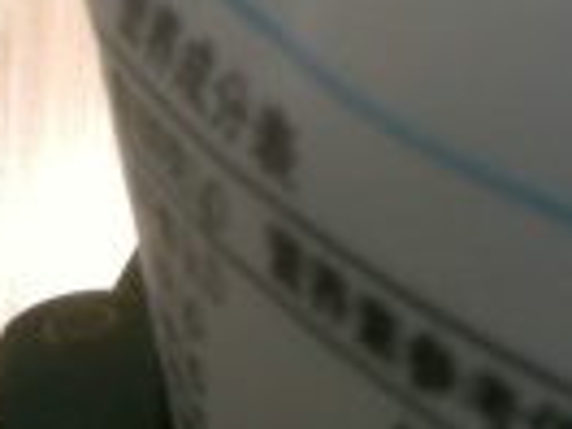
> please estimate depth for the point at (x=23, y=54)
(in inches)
It's roughly 9.0 inches from the lens.
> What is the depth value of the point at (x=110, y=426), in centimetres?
Around 7.6 centimetres.
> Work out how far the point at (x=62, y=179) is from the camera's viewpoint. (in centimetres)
Roughly 24.8 centimetres.
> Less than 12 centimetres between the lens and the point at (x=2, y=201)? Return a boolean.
false
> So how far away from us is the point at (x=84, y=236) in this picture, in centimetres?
Depth: 25.8 centimetres.
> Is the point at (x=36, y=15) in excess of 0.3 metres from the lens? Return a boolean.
false
